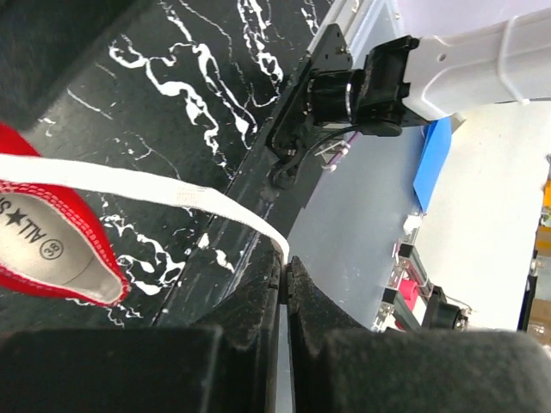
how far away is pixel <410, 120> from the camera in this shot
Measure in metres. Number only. 0.37
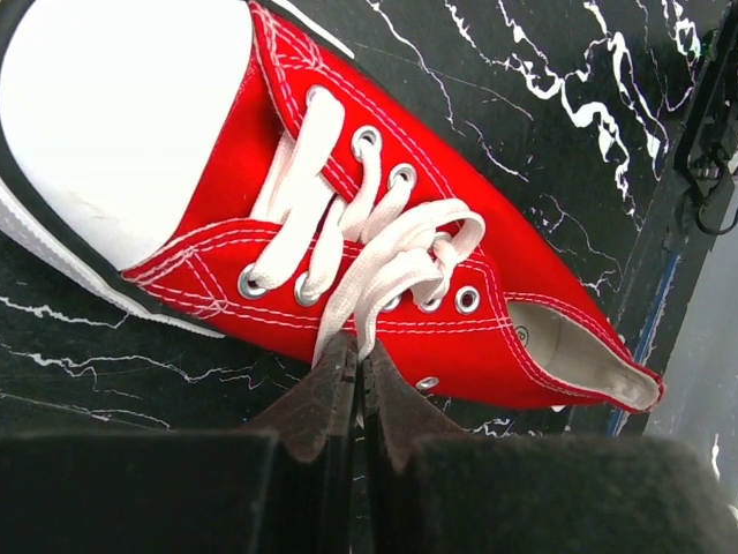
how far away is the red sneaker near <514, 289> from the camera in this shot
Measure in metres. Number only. 0.18
